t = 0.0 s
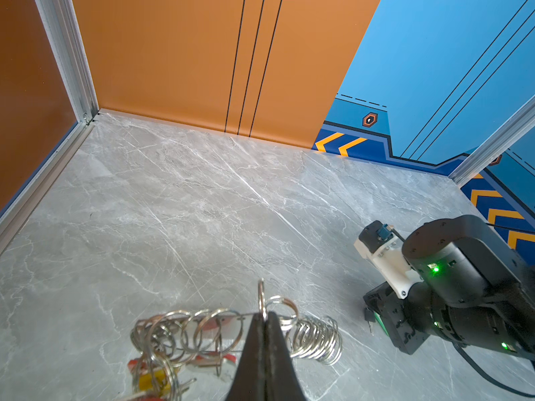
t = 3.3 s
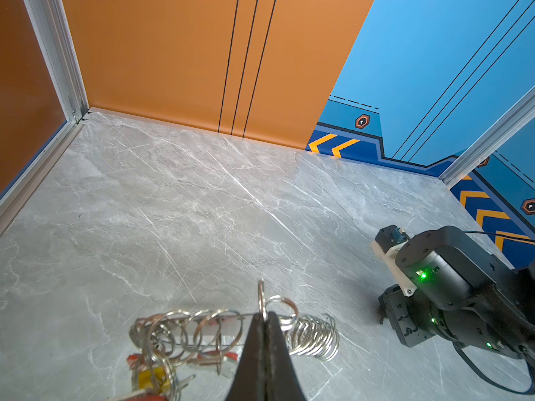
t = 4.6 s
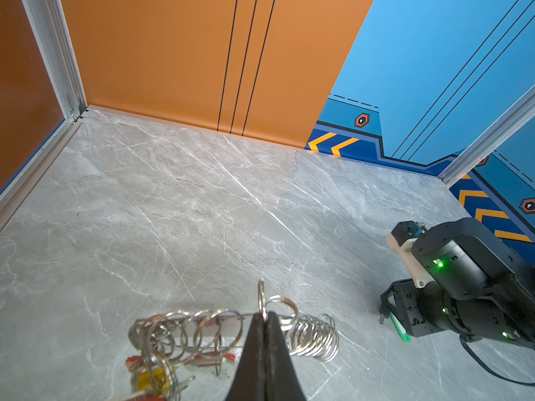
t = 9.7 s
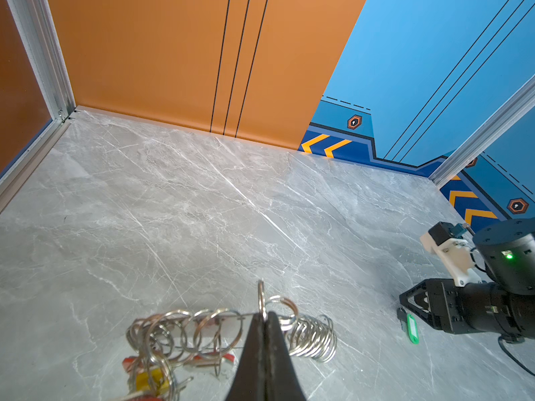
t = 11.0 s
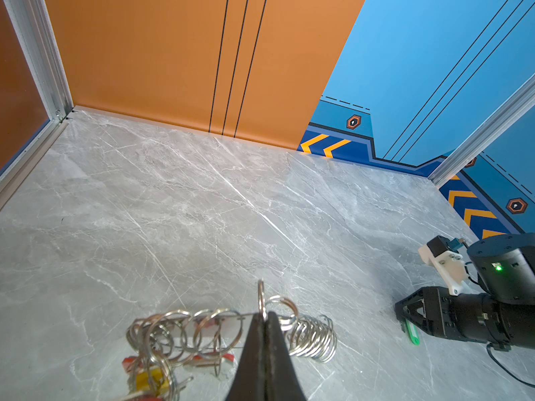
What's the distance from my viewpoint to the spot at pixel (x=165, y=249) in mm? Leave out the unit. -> 367
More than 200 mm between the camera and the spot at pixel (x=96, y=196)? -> Yes.
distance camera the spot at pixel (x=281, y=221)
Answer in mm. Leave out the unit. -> 486
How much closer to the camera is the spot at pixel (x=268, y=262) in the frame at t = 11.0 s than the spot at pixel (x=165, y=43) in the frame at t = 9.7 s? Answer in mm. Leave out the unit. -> 66
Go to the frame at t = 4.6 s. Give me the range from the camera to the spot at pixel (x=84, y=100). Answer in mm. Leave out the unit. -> 537
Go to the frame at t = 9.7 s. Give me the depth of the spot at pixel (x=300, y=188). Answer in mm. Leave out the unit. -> 577
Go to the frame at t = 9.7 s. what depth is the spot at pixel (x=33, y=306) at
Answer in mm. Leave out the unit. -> 271
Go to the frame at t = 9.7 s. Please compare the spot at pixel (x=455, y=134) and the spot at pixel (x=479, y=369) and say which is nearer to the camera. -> spot at pixel (x=479, y=369)
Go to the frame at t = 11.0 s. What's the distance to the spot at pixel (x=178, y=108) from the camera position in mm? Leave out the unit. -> 577
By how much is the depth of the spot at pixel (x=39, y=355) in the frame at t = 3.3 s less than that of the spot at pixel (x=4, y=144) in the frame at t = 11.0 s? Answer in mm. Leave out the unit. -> 148
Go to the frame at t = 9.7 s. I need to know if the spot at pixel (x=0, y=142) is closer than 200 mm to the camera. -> No.
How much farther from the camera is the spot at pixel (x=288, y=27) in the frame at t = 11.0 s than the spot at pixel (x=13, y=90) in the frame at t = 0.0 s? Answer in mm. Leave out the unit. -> 116
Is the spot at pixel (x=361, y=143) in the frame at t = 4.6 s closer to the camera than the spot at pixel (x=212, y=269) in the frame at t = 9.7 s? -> No.
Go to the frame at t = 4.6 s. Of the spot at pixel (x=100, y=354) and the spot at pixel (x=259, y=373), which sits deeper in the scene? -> spot at pixel (x=100, y=354)
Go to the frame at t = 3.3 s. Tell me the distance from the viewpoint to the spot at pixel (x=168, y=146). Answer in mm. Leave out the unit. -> 519
